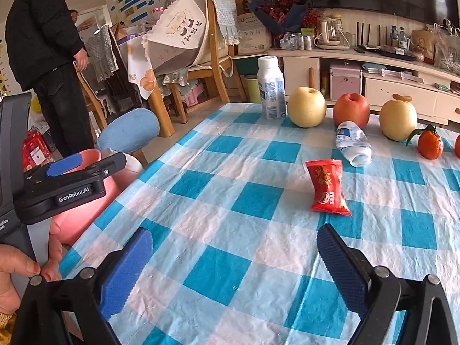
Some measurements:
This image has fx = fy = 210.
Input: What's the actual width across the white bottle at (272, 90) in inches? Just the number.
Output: 2.1
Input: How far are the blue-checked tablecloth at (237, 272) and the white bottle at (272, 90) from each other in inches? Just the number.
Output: 13.3
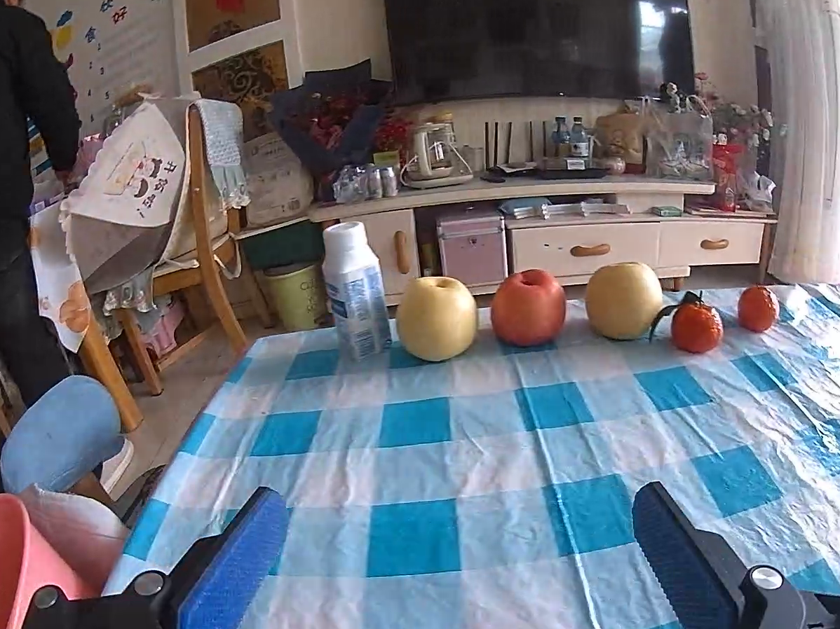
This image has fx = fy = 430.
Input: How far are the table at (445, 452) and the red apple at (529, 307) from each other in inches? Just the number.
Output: 6.4
